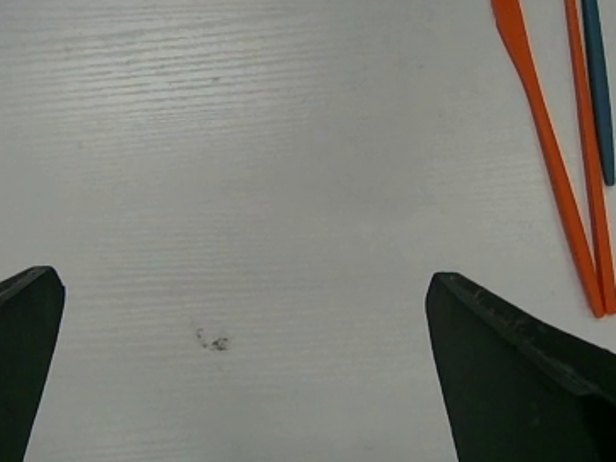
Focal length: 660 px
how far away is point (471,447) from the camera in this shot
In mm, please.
About 124 mm.

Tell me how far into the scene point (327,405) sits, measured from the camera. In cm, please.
About 31.9 cm.

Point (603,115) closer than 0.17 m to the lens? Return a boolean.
False

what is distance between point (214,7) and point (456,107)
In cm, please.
About 13.0 cm.

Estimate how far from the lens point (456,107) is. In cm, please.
About 33.1 cm.

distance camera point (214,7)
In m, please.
About 0.324 m.

